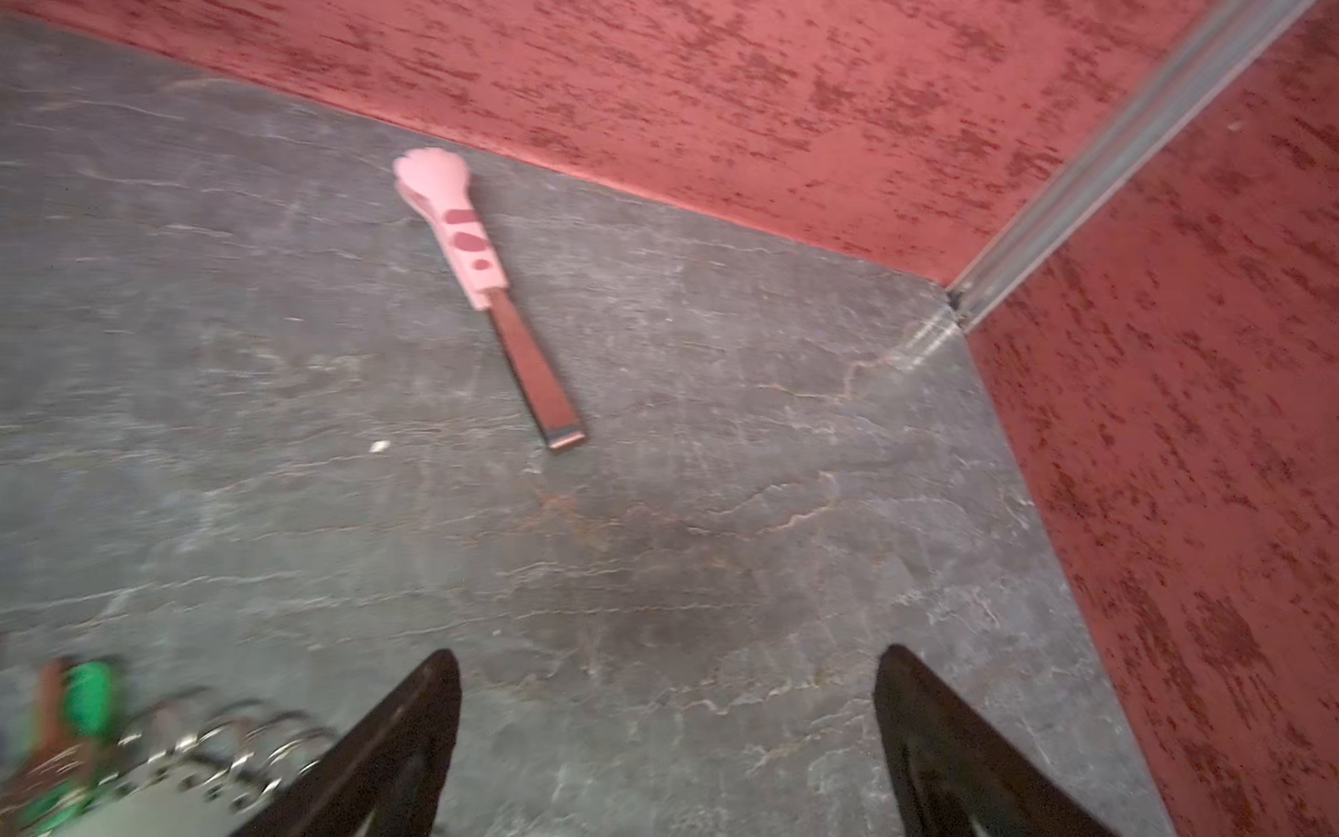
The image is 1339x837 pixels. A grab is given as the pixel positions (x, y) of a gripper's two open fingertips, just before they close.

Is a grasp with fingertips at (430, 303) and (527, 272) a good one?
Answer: Yes

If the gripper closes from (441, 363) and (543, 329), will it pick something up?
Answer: No

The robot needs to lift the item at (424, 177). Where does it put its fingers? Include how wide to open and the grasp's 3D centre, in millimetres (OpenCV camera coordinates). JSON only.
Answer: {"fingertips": [[457, 312], [518, 294]], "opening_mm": 42, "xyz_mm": [-115, -64, 314]}

